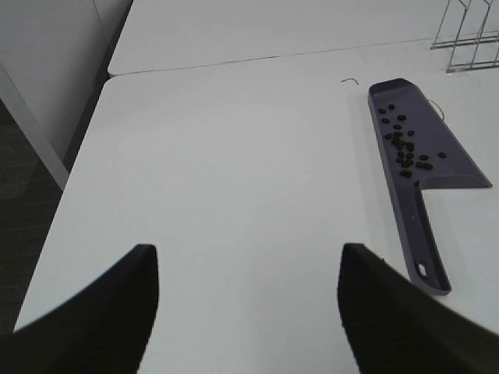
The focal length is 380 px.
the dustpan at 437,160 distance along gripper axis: 33.3 cm
